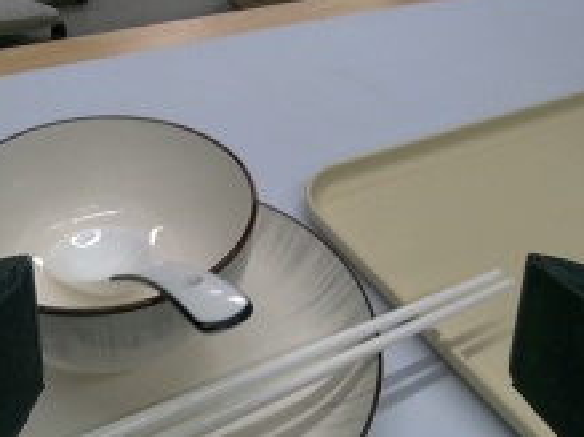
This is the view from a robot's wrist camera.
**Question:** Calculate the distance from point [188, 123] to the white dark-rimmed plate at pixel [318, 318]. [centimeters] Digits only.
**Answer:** 19.0

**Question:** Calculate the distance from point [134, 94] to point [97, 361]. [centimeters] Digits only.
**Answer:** 27.1

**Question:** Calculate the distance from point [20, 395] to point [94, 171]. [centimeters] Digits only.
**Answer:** 17.9

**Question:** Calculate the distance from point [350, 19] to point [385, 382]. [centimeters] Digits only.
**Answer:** 40.1

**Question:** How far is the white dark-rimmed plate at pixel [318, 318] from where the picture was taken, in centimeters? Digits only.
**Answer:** 25.1

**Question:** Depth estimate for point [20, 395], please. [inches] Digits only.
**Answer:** 3.2

